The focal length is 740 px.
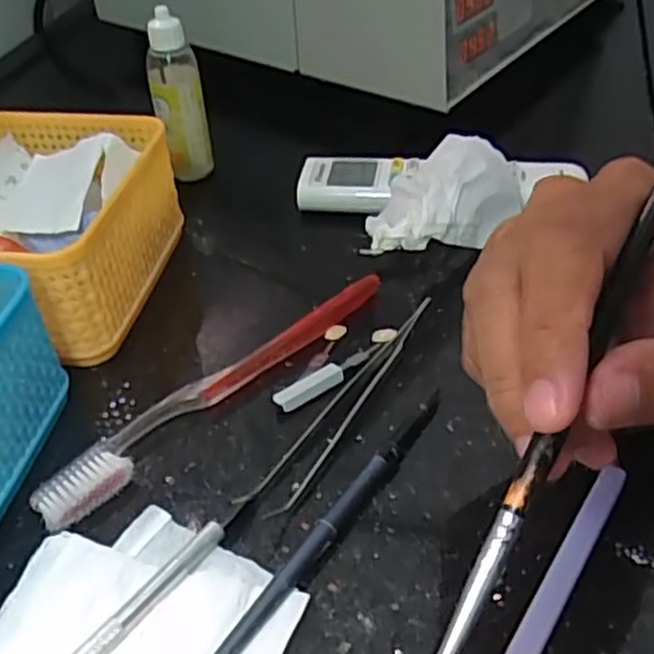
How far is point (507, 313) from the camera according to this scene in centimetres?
18.6

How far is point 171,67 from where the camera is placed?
0.470m

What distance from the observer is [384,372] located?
0.330m

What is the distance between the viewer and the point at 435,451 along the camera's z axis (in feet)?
0.978

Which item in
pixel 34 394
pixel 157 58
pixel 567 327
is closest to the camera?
pixel 567 327

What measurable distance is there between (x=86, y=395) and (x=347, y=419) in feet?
0.400

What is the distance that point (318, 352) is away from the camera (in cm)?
34.5

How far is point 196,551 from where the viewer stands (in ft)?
0.854

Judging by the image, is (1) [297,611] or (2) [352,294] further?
(2) [352,294]

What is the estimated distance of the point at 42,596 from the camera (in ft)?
0.800

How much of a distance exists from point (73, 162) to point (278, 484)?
0.217 meters

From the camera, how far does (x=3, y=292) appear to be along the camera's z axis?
30.6cm

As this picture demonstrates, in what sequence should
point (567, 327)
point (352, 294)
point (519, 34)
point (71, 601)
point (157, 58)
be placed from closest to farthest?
point (567, 327), point (71, 601), point (352, 294), point (157, 58), point (519, 34)

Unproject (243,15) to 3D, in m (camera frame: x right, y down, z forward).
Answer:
(-0.069, -0.255, 0.618)

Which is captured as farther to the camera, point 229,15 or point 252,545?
point 229,15

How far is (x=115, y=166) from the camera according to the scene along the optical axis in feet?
1.265

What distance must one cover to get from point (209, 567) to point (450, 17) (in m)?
0.397

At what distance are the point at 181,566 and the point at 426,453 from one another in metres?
0.105

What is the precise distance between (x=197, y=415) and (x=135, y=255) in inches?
3.67

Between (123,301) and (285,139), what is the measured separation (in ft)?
1.011

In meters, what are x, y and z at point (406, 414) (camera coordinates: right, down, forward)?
(0.034, 0.037, 0.313)

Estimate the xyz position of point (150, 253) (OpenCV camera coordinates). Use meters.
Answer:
(-0.090, -0.037, 0.381)

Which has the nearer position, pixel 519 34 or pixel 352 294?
pixel 352 294
